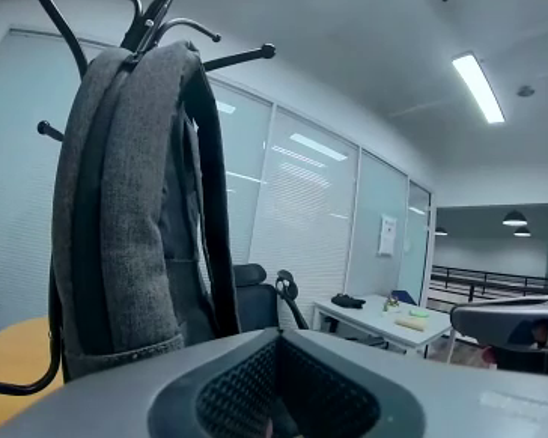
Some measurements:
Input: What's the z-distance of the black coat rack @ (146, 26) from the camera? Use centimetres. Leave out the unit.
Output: 24
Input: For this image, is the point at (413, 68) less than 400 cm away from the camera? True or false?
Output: True
